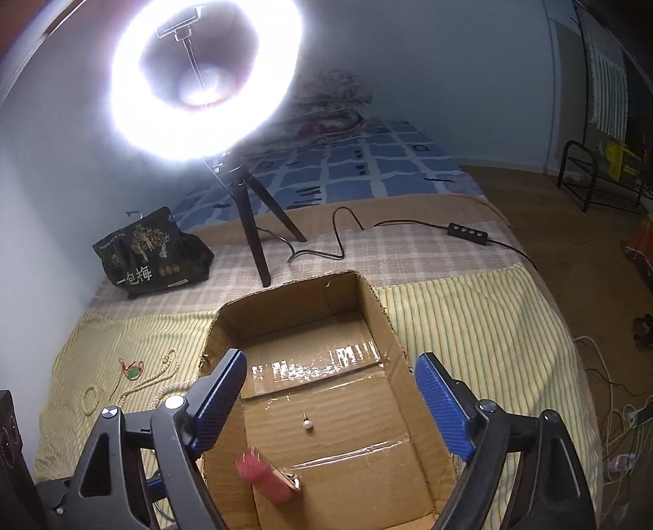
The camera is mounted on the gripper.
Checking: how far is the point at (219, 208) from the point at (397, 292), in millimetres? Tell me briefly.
I'd say 564 millimeters.
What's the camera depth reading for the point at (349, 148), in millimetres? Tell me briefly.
Estimated at 847 millimeters.
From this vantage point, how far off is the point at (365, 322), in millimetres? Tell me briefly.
It's 281 millimeters away.
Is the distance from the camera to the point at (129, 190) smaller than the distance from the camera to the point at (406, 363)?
No
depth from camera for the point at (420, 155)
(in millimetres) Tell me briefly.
719 millimeters, roughly.
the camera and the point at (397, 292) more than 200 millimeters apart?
Yes
